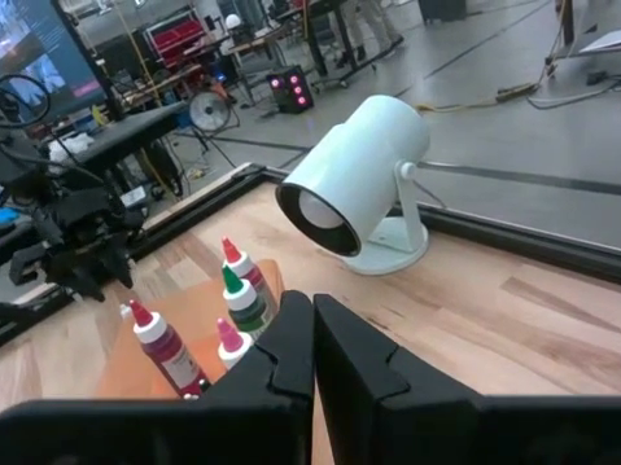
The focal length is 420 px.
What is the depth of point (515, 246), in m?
0.418
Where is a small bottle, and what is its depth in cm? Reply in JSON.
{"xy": [161, 342], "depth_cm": 38.8}
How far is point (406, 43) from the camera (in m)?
5.155
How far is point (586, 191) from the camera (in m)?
1.861
